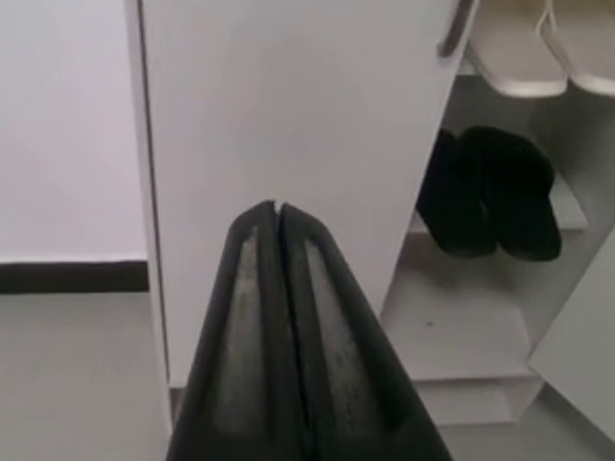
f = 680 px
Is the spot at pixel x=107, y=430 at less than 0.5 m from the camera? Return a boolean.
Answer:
false
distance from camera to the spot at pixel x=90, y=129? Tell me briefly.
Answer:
That's 0.962 m.
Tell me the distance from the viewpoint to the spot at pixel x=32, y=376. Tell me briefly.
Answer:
I'd estimate 1.081 m.
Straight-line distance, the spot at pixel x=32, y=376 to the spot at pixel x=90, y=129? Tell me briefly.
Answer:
0.433 m
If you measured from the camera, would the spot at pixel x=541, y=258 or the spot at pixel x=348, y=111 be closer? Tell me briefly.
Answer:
Closer: the spot at pixel x=348, y=111
